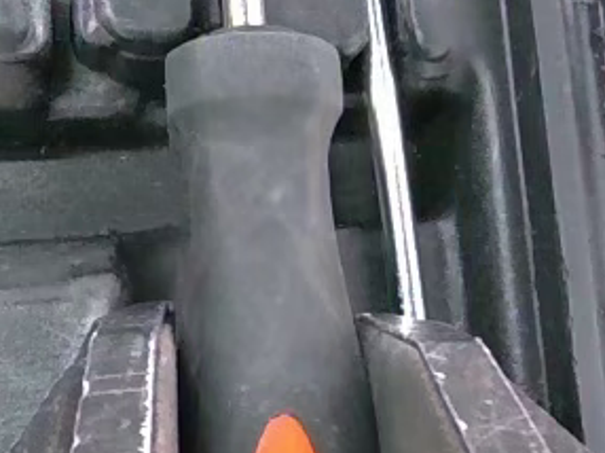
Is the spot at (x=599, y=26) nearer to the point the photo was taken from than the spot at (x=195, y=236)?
no
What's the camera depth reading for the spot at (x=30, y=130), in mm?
108 mm
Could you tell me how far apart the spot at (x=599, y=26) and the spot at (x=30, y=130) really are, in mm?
77 mm
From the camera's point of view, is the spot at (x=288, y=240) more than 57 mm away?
yes
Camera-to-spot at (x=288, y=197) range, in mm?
90 mm
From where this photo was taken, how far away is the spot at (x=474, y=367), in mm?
78 mm
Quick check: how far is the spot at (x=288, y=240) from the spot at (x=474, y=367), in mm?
23 mm
